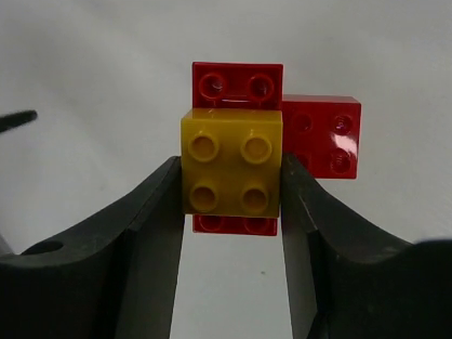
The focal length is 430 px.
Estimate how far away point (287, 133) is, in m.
0.160
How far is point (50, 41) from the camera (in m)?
0.465
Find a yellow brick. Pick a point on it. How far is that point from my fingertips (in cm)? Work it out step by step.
Where the fingertips would meet: at (233, 163), depth: about 14.9 cm
Yellow brick: at (230, 145), depth: about 13.1 cm
Ahead = object depth - fingertip depth = 13.1 - 14.9 = -1.8 cm
Right of the fingertips: about 0.0 cm
Down from the fingertips: about -0.8 cm
Straight-line distance = sqrt(ahead^2 + right^2 + down^2) = sqrt((-1.8)^2 + 0.0^2 + (-0.8)^2) = 2.0 cm
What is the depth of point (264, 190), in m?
0.130
